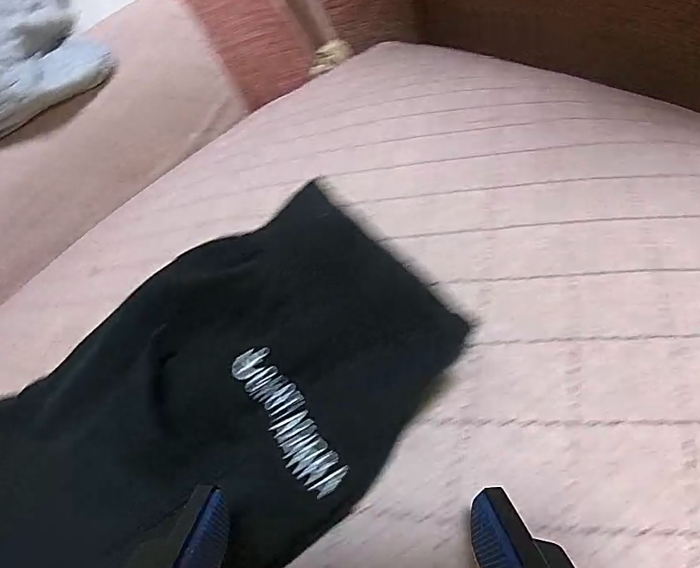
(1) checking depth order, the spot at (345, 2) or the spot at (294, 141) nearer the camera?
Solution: The spot at (294, 141) is nearer the lens.
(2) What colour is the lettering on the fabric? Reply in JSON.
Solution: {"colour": "white"}
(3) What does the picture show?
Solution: A black piece of fabric with pale lettering lies on a pink surface with thin dark lines, with two gripper tips at the bottom edge and a fluffy grey-blue item in the top left corner.
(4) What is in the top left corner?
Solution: It is something soft and fluffy in a light grey-blue colour, only partly in view.
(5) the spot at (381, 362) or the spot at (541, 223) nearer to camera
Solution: The spot at (381, 362) is nearer the lens.
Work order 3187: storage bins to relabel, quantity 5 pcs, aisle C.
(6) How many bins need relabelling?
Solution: The work order lists 5 pcs to relabel.
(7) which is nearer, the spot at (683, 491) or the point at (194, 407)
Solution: The spot at (683, 491), I think.
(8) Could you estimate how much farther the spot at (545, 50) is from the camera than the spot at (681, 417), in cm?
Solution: Around 28.3 cm, I think.
